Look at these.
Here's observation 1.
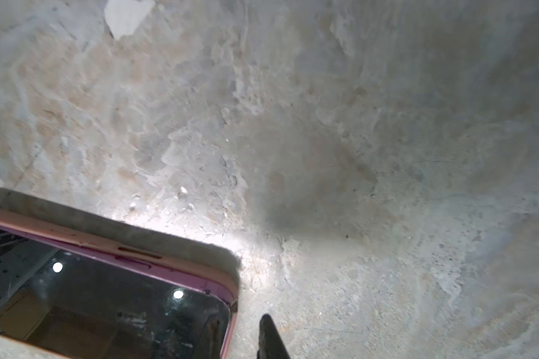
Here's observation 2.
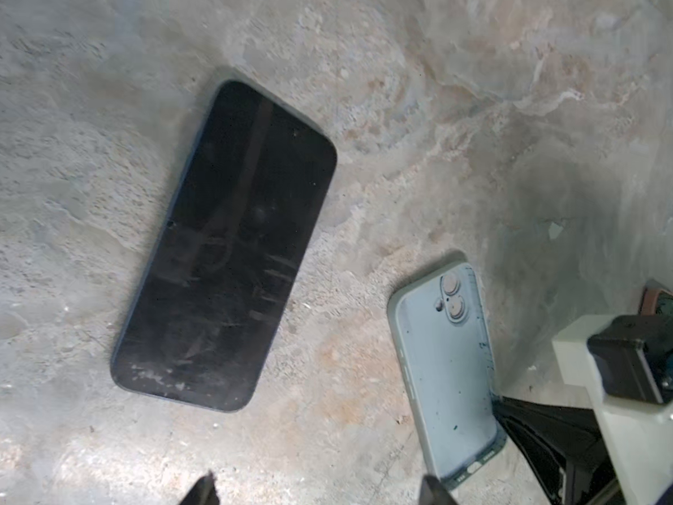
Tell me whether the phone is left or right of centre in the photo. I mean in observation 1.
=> Left
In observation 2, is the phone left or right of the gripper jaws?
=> Left
